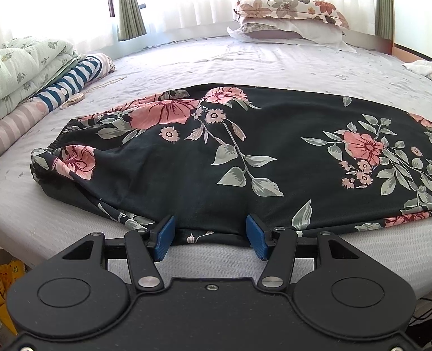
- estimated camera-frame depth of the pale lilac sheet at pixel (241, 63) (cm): 57.3
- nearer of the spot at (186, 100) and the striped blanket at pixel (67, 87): spot at (186, 100)
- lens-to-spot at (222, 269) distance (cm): 13.0
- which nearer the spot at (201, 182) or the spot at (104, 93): spot at (201, 182)
